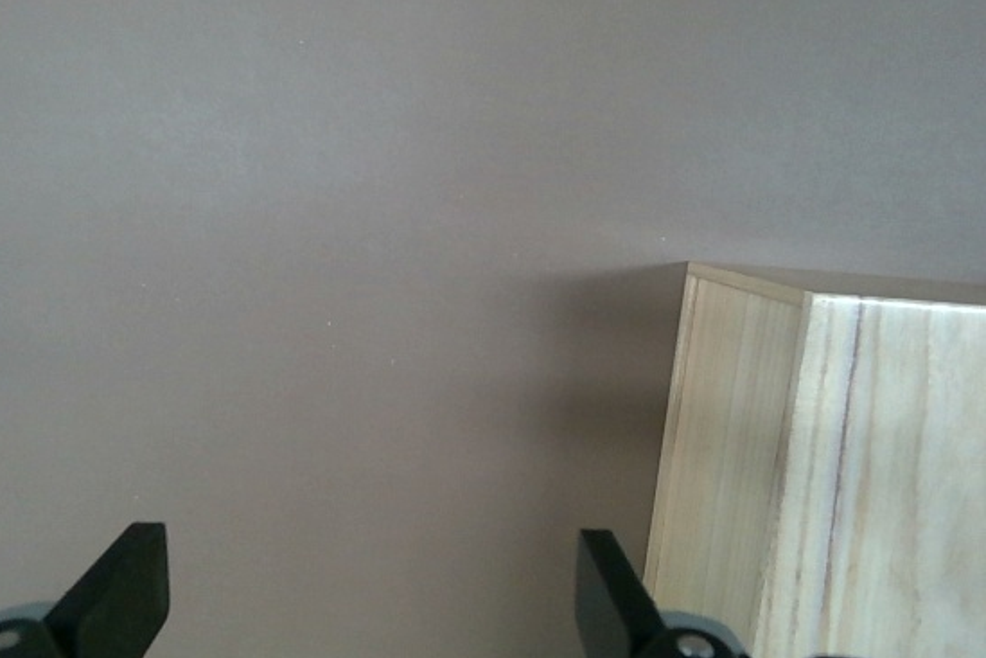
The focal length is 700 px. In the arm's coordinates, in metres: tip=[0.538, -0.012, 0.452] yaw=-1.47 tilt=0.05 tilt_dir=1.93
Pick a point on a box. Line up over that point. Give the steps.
Box: pixel (805, 479)
Where the gripper would land: (432, 323)
Offset right in the image ≈ 0.224 m
Offset up in the image ≈ -0.069 m
Image right, in the arm's axes = (cos(yaw), sin(yaw)) = (cos(-1.47), sin(-1.47)) = (0.101, -0.995)
Image up, in the arm's axes = (-sin(yaw), cos(yaw)) = (0.995, 0.101)
Move = offset right · image right + offset up · image up = 0.224 · (0.101, -0.995) + (-0.069) · (0.995, 0.101) = (-0.046, -0.230) m
Target = tip + move = (0.538, -0.012) + (-0.046, -0.230) = (0.492, -0.242) m
Length of the move = √((-0.046)² + (-0.230)²) = 0.235 m
Lined up to begin with (within 0.02 m)? 0.235 ≥ 0.02, so no
